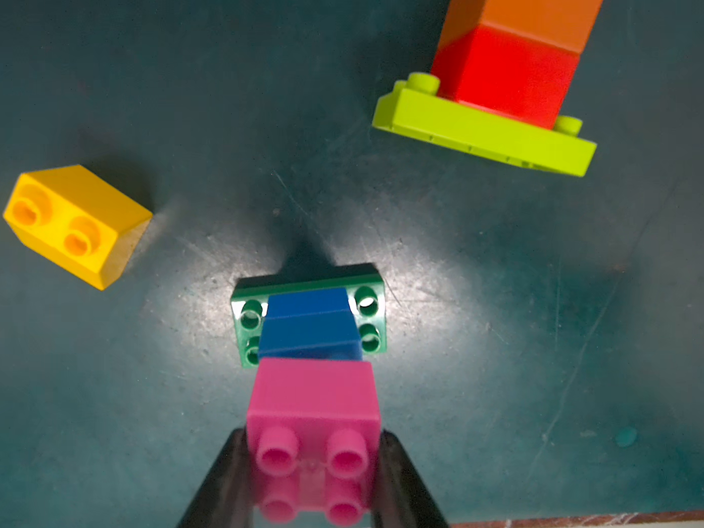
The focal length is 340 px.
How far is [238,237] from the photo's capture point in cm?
13.4

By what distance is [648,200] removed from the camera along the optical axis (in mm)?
152

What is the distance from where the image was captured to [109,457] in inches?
6.20

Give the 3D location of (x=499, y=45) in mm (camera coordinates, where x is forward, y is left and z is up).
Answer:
(98, -40, 57)

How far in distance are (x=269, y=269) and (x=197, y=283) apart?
3.1cm

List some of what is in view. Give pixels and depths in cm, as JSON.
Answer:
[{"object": "green brick", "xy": [376, 303], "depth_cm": 13.9}, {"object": "blue bricks", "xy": [311, 328], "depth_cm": 10.8}, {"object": "pink brick", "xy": [313, 401], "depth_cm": 8.1}, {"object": "yellow brick", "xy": [76, 222], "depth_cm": 9.9}]

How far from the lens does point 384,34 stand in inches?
4.70

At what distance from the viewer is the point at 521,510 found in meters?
0.20

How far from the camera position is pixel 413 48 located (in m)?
0.12

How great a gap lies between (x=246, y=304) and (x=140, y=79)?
8.5cm

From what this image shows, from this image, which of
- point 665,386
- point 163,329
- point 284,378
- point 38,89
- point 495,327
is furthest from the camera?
point 665,386

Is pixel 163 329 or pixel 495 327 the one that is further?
pixel 495 327

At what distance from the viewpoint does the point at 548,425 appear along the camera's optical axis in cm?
18.4

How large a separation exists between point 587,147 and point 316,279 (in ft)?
0.33

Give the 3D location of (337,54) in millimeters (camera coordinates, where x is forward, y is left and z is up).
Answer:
(119, 6, 69)

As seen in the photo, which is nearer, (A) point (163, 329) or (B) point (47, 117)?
(B) point (47, 117)

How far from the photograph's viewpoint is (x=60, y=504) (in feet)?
0.53

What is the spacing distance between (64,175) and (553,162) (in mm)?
158
